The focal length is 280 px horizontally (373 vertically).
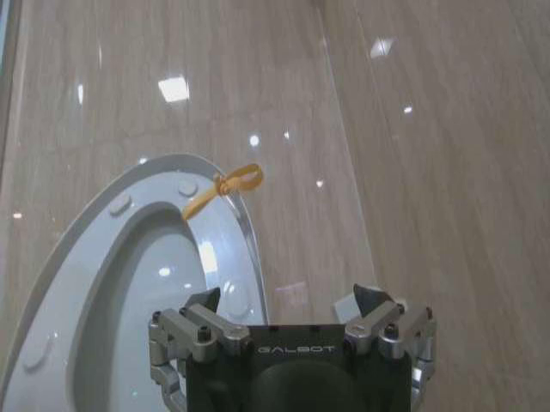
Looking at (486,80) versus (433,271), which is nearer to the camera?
(486,80)

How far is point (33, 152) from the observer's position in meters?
0.766

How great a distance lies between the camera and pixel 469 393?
0.368 metres

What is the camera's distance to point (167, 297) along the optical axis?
0.496m

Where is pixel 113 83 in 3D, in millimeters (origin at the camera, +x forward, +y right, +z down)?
(841, -502, -299)

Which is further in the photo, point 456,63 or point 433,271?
point 433,271

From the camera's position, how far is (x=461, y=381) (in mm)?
381

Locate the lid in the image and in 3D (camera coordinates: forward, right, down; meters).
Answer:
(129,284), at (0.507, -0.271, 0.098)

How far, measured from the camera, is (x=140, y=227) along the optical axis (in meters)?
0.536

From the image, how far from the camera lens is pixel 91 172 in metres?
0.749

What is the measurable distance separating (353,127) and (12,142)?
941 mm

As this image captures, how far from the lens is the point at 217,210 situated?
1.643 feet

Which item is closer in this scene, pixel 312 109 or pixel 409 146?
pixel 409 146

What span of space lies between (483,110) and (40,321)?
65.1cm

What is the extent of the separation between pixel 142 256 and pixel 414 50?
0.531 metres

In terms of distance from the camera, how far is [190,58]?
34.28 inches

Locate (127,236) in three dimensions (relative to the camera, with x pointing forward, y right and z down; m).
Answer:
(0.522, -0.283, 0.033)

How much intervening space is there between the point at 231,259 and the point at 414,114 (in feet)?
1.083
